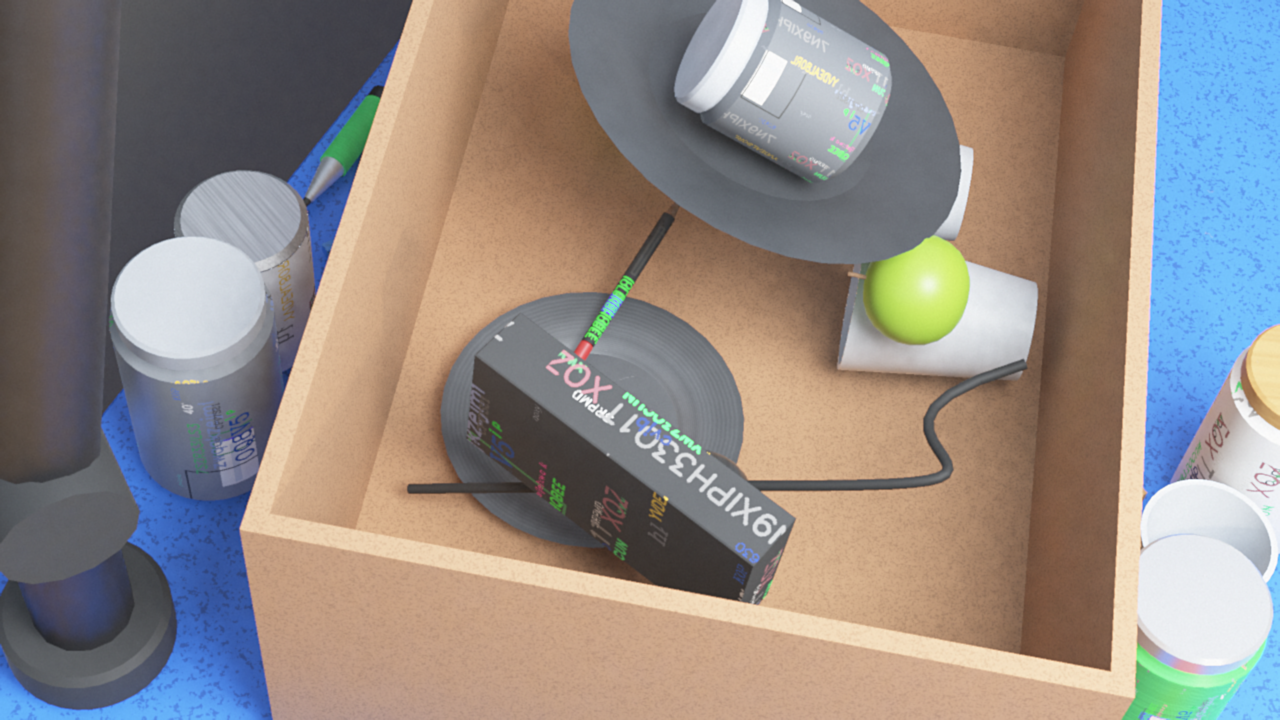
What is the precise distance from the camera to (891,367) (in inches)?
48.09

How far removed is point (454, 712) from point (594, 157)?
43.3cm

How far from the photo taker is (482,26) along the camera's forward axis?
1310 millimetres

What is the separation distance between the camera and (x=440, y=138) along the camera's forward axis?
1.223 meters

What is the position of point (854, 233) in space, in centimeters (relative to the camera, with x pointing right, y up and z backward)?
(11.7, 6.9, -113.4)

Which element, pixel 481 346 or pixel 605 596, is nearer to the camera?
pixel 605 596

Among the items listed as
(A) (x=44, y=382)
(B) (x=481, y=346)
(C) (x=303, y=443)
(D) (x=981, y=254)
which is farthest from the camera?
(D) (x=981, y=254)

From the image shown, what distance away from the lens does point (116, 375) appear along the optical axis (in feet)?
5.389

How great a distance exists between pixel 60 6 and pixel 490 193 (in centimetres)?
59.6

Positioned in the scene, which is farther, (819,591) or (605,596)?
(819,591)

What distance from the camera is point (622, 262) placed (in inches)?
50.96

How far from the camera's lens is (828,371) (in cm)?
125.9

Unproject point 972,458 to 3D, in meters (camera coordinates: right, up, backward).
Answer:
(0.197, -0.058, -1.231)

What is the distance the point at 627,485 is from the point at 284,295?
0.836 feet

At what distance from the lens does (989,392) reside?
1259mm

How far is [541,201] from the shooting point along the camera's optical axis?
4.322 ft

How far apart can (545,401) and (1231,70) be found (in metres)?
0.633
